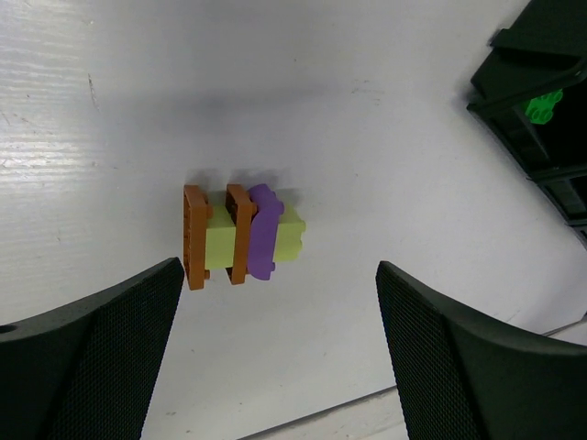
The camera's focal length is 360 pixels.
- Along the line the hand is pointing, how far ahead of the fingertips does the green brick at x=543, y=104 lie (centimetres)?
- About 18.7 cm along the axis.
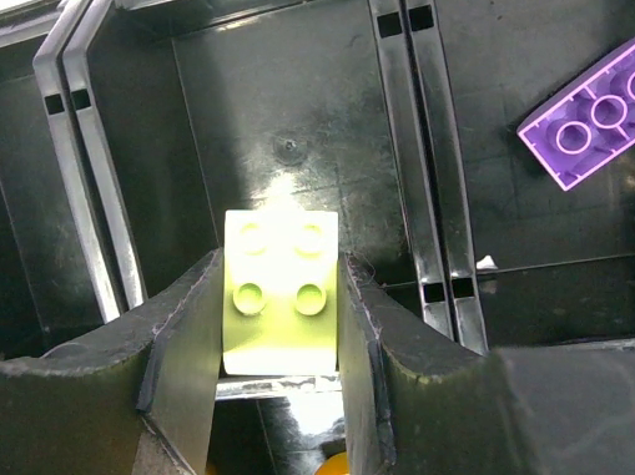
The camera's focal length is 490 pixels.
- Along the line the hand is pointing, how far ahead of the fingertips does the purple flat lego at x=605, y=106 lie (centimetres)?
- About 7.3 cm along the axis.
